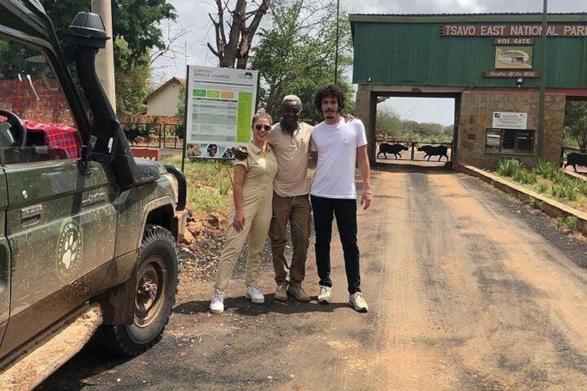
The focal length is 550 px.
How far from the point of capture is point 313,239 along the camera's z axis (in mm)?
7641

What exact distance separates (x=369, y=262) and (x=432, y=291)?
120 cm

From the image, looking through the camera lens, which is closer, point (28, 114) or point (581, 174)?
point (28, 114)

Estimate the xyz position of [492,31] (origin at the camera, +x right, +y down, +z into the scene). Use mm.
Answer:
(7515, -6195, 20609)

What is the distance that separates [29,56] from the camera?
2.69m

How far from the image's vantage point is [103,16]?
19.0 feet

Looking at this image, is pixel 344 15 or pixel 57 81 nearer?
pixel 57 81

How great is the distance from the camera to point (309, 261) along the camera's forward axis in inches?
256

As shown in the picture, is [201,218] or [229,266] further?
[201,218]

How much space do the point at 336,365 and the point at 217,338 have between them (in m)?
0.96

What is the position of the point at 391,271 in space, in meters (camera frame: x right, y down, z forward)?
(1.11, 0.86, 6.16)

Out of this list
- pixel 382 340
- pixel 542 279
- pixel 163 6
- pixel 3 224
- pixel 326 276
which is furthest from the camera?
pixel 163 6

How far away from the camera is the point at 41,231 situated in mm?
2410

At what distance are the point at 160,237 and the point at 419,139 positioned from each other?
55.6 meters

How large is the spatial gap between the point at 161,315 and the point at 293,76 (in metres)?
22.3

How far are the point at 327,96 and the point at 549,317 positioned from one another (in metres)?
2.71

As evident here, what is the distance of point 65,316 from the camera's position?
2.92 m

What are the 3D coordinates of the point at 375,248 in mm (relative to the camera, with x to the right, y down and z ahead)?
(1092, 700, 7266)

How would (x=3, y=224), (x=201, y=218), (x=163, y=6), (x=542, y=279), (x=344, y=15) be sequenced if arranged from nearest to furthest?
(x=3, y=224) < (x=542, y=279) < (x=201, y=218) < (x=163, y=6) < (x=344, y=15)

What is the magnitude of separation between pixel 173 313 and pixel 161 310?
0.63m

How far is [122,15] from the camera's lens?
866 inches

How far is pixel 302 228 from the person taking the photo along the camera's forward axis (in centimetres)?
490

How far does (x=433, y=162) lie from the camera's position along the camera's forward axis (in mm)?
26203
